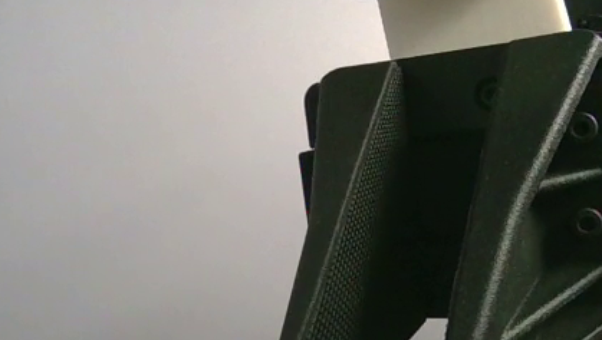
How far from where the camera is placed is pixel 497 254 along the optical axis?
0.099m

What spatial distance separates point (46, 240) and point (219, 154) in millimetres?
248

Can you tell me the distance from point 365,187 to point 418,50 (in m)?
0.053

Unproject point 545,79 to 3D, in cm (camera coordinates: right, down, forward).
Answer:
(4.7, -1.7, 11.7)

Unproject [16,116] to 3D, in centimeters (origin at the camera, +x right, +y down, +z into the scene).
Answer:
(-36.2, -6.6, 84.3)

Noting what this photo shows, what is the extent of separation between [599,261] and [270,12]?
711mm

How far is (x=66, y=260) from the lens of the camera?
81.3 cm

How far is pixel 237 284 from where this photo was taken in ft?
2.534

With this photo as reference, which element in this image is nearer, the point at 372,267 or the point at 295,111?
the point at 372,267

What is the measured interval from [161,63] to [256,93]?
0.420 feet

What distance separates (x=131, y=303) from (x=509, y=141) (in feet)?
2.450

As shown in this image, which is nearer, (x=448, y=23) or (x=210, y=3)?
(x=448, y=23)

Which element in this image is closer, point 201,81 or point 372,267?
point 372,267

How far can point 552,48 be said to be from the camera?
0.399 ft

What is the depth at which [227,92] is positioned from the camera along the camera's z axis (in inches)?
31.39

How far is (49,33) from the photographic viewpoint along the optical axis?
0.847 metres

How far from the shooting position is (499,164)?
0.107m

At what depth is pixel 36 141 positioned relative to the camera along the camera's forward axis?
0.834m

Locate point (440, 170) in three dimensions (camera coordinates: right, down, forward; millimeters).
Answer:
(30, 0, 135)

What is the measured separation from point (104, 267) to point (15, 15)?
1.142ft

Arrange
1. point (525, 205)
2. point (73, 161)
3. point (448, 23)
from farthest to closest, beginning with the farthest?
1. point (73, 161)
2. point (448, 23)
3. point (525, 205)

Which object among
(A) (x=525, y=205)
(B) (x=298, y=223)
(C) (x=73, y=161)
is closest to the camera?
(A) (x=525, y=205)

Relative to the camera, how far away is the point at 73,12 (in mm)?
844
